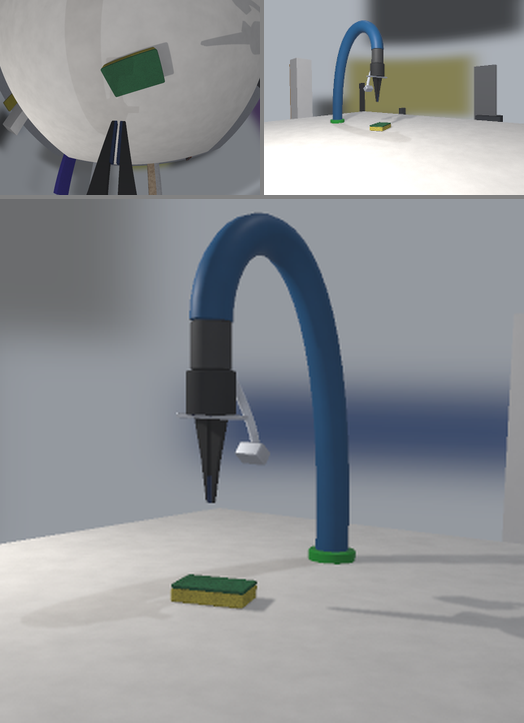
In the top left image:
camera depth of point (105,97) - 0.256 m
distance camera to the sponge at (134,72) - 0.185 m
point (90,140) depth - 0.406 m
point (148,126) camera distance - 0.328 m
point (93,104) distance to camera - 0.272 m
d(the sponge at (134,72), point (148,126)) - 0.211 m
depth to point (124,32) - 0.161 m
